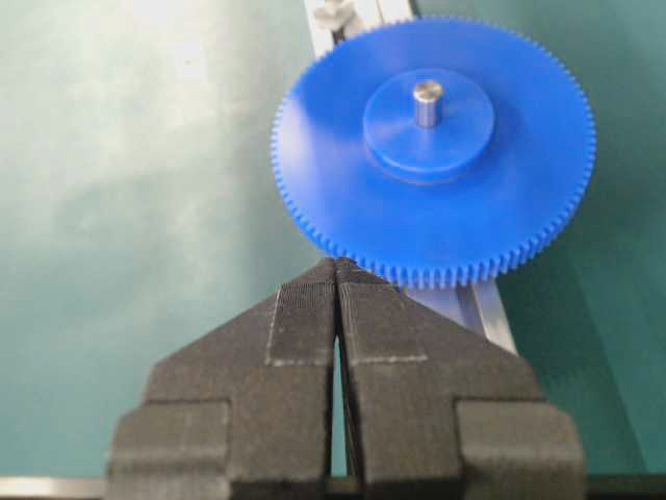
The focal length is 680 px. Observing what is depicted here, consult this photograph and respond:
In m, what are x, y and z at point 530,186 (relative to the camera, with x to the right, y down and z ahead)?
(0.088, -0.032, 0.295)

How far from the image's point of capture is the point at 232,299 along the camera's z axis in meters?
0.343

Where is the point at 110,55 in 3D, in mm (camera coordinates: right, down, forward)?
(-141, -132, 437)

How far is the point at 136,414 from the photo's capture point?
0.081 m

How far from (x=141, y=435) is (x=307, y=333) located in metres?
0.034

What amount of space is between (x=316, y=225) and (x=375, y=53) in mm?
99

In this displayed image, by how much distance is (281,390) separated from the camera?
8.7 cm

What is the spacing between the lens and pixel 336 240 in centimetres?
29.6

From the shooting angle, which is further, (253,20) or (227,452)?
(253,20)

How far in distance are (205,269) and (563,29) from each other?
9.85 inches

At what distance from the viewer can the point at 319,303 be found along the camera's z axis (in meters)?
0.121

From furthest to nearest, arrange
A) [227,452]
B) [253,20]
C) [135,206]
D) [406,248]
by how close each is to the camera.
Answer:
[253,20], [135,206], [406,248], [227,452]

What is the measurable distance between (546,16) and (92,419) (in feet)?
1.112

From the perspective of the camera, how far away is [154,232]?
14.50 inches

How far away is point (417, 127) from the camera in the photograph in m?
0.305

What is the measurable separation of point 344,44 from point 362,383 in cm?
28.0

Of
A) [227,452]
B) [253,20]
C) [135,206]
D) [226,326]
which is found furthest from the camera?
[253,20]

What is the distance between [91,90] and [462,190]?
25.5 centimetres

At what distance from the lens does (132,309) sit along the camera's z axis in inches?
13.69

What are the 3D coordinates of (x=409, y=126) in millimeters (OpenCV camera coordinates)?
(36, -60, 306)

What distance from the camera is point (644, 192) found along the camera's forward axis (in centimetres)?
34.2

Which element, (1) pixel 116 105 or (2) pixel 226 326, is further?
(1) pixel 116 105
